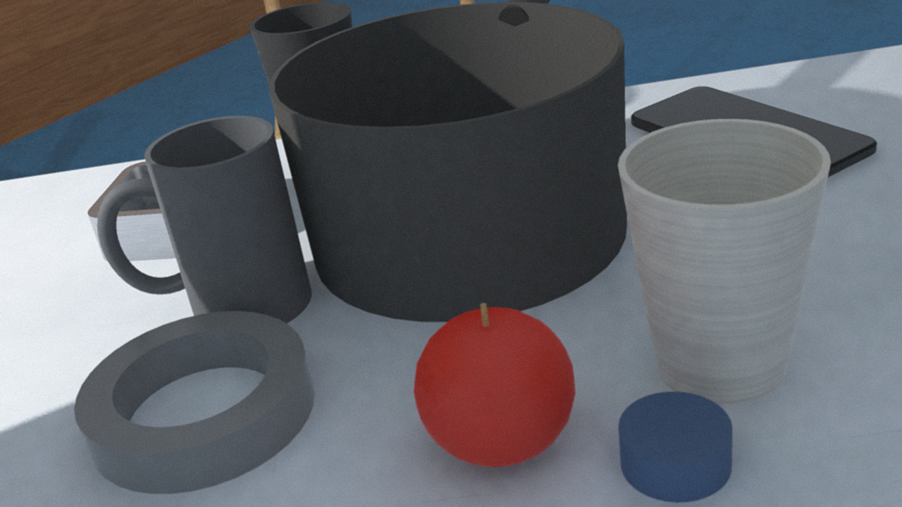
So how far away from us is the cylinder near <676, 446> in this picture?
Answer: 40.0 cm
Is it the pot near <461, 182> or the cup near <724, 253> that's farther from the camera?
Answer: the pot
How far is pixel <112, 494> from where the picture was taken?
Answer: 45.0 cm
